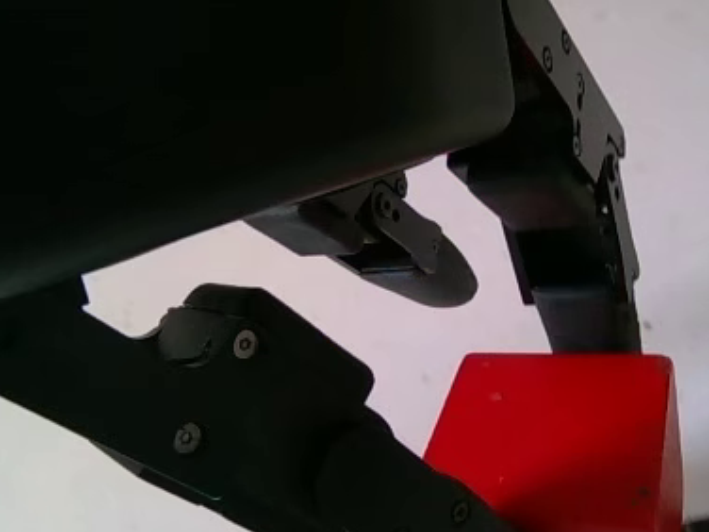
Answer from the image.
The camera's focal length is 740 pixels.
How far away from the viewer does the surface at x=659, y=285 sit?

25.5 centimeters.

At what distance from the camera does the surface at x=302, y=299 appear?

30.9 centimeters.

Distance of the surface at x=138, y=276 from the lens?

35.6 centimeters.

What's the 3D distance the surface at x=438, y=182 to the surface at x=638, y=51?

12.6 centimeters.

distance from camera to the surface at x=97, y=502?

26.6 centimeters.

From the camera, how far is the surface at x=438, y=182?

33.9 centimeters.

